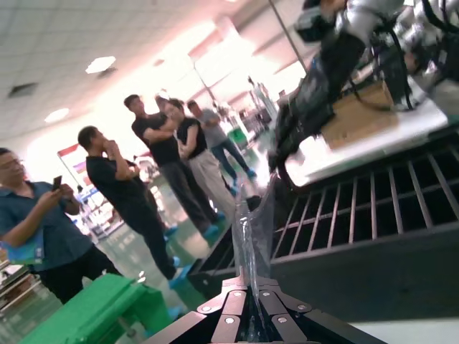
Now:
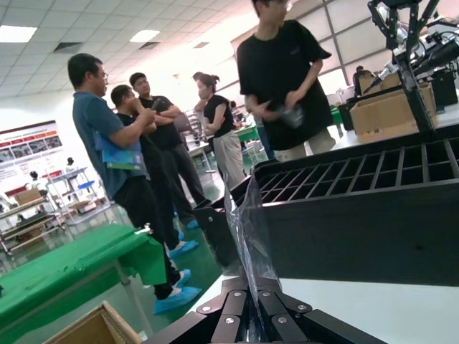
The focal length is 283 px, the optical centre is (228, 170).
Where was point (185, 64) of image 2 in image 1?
[147, 85]
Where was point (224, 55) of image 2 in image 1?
[185, 69]
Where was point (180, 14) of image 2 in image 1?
[132, 37]
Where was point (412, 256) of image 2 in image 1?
[400, 298]
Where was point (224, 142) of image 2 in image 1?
[201, 163]
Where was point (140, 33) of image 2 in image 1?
[94, 62]
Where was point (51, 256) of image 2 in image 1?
[48, 325]
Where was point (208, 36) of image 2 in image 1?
[164, 53]
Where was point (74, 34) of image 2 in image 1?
[26, 75]
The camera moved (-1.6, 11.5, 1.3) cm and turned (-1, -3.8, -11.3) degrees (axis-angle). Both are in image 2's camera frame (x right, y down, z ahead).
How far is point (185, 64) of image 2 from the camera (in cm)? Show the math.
In image 1: (147, 85)
Lens distortion: small
Corrected for the turn = (147, 85) rotated by (1, 3.8, 11.3) degrees = (185, 69)
Parallax in y = 69 - 64 = 5 px, too small to triangulate
Depth by eye ~ 786.3 cm
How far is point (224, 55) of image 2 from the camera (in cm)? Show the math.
In image 1: (185, 69)
Lens distortion: small
Corrected for the turn = (185, 69) rotated by (1, 3.8, 11.3) degrees = (225, 59)
Parallax in y = 59 - 55 = 4 px, too small to triangulate
Depth by eye ~ 780.2 cm
